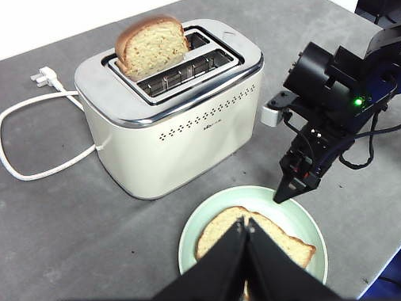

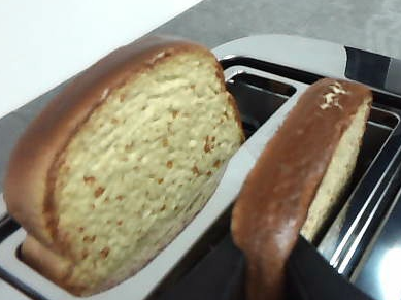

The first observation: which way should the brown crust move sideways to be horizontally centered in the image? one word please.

right

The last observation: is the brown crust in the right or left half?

left

